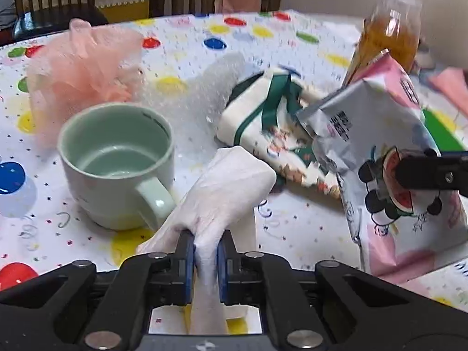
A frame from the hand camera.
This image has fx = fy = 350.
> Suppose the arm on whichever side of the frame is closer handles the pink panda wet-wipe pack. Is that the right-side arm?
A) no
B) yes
B)
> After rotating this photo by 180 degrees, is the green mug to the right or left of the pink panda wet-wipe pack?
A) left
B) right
B)
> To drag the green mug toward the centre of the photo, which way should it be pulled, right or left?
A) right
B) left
A)
